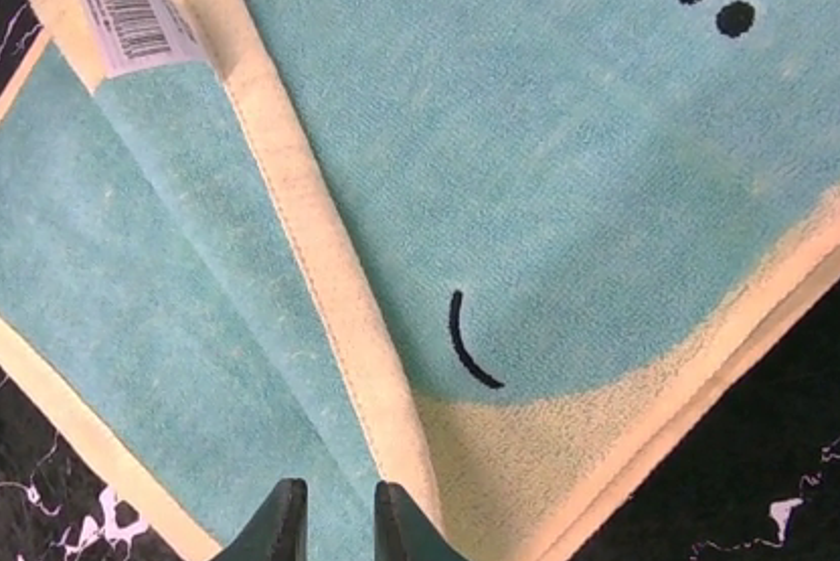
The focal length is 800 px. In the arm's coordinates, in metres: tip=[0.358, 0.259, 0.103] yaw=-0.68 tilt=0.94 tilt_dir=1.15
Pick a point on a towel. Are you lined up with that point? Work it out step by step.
Towel: at (347, 197)
Spot straight below the gripper: (435, 474)
Gap right in the picture ≈ -0.026 m
Gap up in the picture ≈ 0.081 m
Picture right, in the arm's axes = (cos(yaw), sin(yaw)) = (cos(-0.68), sin(-0.68)) = (0.778, -0.629)
Picture up, in the arm's axes = (-sin(yaw), cos(yaw)) = (0.629, 0.778)
Move = gap right × picture right + gap up × picture up = -0.026 × (0.778, -0.629) + 0.081 × (0.629, 0.778) = (0.031, 0.079) m
Goal = tip + move = (0.358, 0.259) + (0.031, 0.079) = (0.389, 0.338) m
Distance to move = √(0.031² + 0.079²) = 0.085 m
Lined up (within 0.02 m)? 0.085 ≥ 0.02, so no
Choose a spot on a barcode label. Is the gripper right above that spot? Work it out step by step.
Barcode label: at (140, 25)
Spot straight below the gripper: (435, 474)
Gap right in the picture ≈ -0.083 m
Gap up in the picture ≈ 0.132 m
Picture right, in the arm's axes = (cos(yaw), sin(yaw)) = (cos(-0.68), sin(-0.68)) = (0.778, -0.629)
Picture up, in the arm's axes = (-sin(yaw), cos(yaw)) = (0.629, 0.778)
Move = gap right × picture right + gap up × picture up = -0.083 × (0.778, -0.629) + 0.132 × (0.629, 0.778) = (0.018, 0.155) m
Goal = tip + move = (0.358, 0.259) + (0.018, 0.155) = (0.376, 0.414) m
Distance to move = √(0.018² + 0.155²) = 0.156 m
Lined up (within 0.02 m)? 0.156 ≥ 0.02, so no
